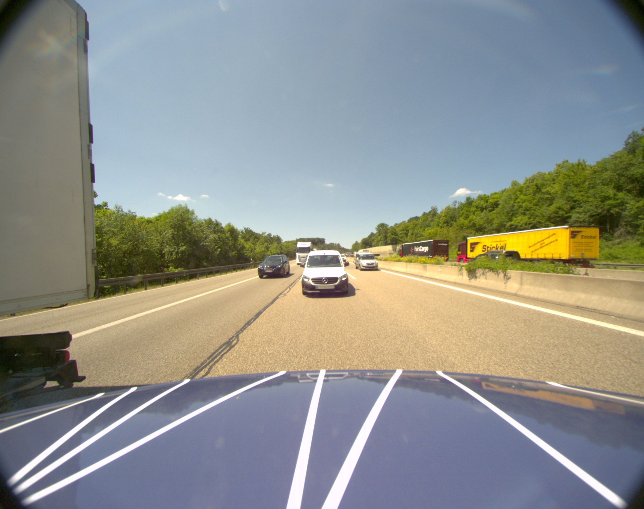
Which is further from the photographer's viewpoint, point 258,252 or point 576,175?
point 258,252

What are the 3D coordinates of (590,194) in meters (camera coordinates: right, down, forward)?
(33.64, -7.81, 28.49)

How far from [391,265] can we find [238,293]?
15.7 metres

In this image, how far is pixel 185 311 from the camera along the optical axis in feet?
24.1

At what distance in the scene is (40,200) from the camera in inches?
71.8

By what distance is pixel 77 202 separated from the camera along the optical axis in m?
2.07

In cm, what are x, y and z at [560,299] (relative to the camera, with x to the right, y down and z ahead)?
(661, 117, 630)

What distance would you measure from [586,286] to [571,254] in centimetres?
2039

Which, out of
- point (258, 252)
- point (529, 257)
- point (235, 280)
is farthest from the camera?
point (258, 252)

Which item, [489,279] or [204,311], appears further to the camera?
[489,279]

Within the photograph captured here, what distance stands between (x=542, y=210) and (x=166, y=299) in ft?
158

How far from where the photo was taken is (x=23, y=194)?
1722 millimetres

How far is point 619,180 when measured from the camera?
2735 cm

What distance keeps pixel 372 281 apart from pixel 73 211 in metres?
12.9

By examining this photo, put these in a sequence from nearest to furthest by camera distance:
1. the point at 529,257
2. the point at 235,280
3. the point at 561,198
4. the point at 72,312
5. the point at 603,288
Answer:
the point at 72,312
the point at 603,288
the point at 529,257
the point at 235,280
the point at 561,198

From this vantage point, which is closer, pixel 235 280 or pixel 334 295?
pixel 334 295

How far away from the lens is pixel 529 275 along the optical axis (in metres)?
8.51

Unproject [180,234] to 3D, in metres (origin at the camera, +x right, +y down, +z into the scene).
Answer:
(-16.43, -2.52, 26.06)

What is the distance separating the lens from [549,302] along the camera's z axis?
21.2ft

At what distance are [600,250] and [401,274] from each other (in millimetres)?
16298

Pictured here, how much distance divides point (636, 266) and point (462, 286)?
70.2 feet

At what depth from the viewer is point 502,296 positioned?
321 inches

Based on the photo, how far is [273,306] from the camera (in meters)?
7.62
